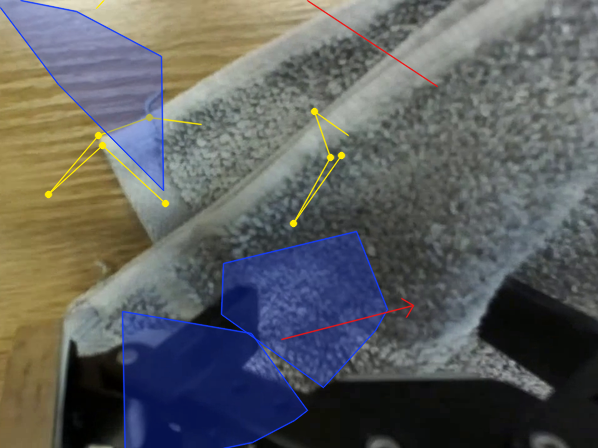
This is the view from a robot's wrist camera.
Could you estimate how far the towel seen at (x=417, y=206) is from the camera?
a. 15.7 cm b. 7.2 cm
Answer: a
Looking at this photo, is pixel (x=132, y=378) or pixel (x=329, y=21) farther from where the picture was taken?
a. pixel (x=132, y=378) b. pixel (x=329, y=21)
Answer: b
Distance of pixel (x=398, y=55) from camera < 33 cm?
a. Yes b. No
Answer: a
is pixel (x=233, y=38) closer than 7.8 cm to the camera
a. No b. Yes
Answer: a
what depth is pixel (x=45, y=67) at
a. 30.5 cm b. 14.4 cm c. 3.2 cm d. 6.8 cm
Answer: b
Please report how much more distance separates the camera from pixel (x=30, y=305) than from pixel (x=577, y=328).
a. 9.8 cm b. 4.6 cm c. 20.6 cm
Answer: b
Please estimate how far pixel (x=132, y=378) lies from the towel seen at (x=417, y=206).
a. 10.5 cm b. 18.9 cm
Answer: a
